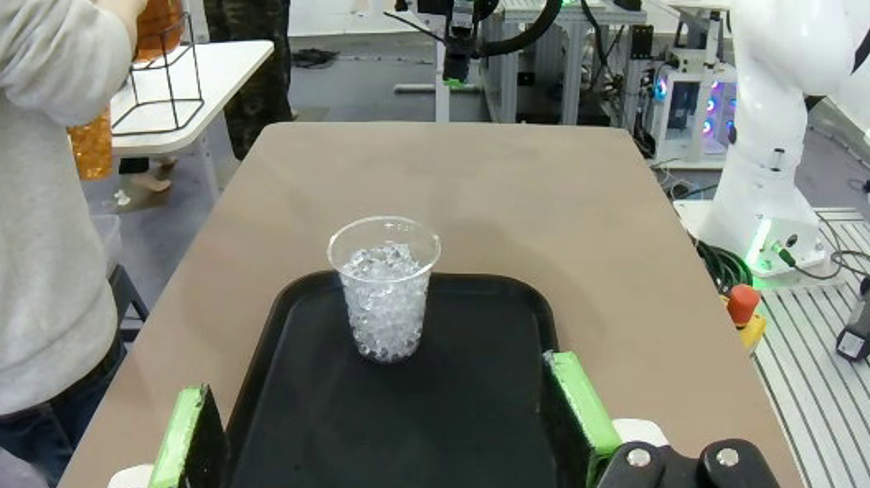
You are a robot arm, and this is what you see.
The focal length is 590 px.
How much is the width of the iced cup? Reply in plain English. Around 7.3 cm across.
What depth would a depth sensor at the camera report for the iced cup? Reply in plain English. Maybe 45.9 cm.
What size is the iced cup along its longest edge? Reply in plain English. around 12.1 cm
